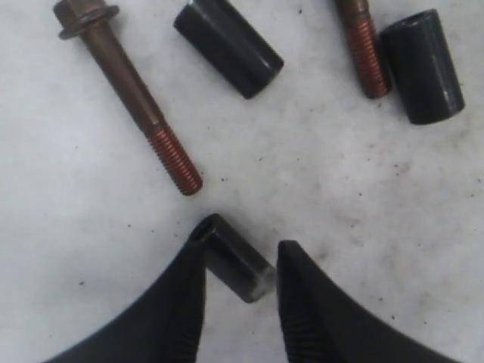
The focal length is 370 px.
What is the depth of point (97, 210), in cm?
14.3
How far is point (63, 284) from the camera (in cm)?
15.3
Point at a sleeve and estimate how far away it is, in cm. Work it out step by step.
Pixel: (234, 266)
Edge pixels: (218, 277), (249, 243)
Size in pixels = sqrt((249 - 218)**2 + (277 - 243)**2) = 46 px
Actual size ~ 1.7 cm
Depth = focal length * actual size / size in pixels = 370 * 1.7 / 46 = 13.7 cm
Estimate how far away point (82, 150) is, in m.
0.135
